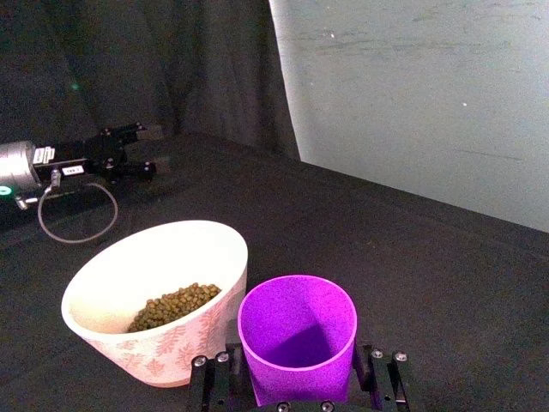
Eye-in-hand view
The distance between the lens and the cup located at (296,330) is 17.0 centimeters.
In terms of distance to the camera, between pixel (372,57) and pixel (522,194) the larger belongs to pixel (372,57).
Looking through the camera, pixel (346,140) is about 88.3 centimeters away.
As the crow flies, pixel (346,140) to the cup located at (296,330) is 77.2 centimeters.
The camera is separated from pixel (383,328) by 26.7 centimeters.
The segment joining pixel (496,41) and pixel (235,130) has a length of 63.9 centimeters.
